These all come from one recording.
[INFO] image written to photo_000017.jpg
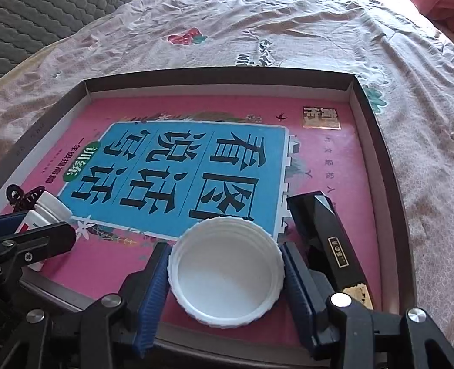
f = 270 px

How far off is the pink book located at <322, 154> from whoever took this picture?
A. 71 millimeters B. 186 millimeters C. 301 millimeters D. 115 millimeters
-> B
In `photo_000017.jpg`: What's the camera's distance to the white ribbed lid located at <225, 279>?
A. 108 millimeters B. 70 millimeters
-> A
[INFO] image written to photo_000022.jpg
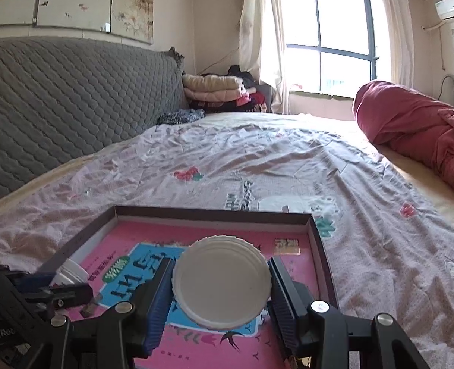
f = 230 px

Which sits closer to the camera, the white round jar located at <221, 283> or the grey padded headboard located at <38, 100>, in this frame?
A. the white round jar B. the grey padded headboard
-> A
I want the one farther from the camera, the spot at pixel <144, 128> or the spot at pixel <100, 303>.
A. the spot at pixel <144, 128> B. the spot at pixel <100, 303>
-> A
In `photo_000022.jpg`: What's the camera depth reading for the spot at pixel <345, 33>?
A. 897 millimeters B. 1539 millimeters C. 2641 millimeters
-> C
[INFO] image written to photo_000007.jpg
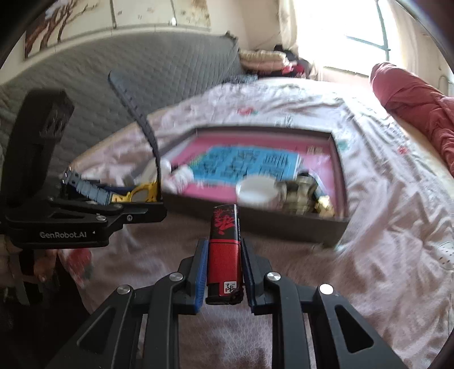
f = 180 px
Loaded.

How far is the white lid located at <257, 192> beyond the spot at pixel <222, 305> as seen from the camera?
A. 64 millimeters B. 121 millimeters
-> A
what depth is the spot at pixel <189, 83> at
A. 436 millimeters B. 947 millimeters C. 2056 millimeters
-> B
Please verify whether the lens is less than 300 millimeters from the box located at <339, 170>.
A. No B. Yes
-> B
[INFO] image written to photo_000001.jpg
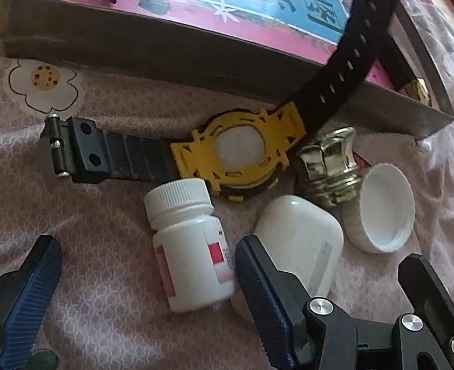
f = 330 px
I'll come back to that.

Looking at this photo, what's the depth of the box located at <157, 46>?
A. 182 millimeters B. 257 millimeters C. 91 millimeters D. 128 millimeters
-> D
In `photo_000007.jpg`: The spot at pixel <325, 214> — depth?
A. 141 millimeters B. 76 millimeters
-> A
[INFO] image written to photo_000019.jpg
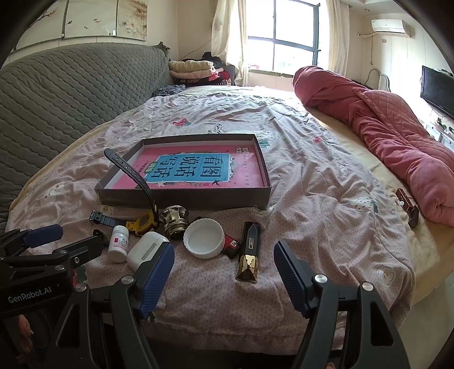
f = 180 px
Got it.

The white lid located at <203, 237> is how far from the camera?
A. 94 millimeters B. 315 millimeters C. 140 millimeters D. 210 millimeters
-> D
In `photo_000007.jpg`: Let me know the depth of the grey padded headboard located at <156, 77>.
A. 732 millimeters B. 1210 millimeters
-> A
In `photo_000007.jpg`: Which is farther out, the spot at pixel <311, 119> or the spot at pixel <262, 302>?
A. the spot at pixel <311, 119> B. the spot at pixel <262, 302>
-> A
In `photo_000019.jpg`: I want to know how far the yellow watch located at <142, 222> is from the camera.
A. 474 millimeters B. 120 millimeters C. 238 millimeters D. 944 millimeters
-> C
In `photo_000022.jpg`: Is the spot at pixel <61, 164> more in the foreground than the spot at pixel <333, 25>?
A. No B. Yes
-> B
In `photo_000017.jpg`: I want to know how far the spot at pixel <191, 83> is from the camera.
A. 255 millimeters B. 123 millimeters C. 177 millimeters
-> A
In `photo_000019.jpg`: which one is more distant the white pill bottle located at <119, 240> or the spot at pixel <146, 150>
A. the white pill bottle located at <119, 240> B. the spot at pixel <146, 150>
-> B
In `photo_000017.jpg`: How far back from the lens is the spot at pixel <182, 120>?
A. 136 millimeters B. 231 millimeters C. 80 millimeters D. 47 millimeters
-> B
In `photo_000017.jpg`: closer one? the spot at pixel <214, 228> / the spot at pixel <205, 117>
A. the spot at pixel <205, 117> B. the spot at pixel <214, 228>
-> B
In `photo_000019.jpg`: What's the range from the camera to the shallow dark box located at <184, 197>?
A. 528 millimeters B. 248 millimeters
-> B
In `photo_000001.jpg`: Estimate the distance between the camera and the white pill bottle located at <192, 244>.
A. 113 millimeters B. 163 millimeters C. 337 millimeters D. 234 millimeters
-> A
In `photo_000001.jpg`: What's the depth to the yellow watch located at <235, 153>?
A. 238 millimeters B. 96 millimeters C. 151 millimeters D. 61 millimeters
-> C
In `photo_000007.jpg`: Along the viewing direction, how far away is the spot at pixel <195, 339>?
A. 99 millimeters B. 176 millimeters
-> A
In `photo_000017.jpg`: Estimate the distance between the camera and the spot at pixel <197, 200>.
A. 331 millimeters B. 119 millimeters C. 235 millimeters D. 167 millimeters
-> D
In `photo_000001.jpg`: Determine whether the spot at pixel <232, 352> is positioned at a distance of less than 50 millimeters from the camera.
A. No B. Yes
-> A
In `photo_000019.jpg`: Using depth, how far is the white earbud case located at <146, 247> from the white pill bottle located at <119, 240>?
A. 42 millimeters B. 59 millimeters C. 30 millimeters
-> A
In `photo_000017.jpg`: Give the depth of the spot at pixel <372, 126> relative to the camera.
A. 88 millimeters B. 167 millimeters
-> B
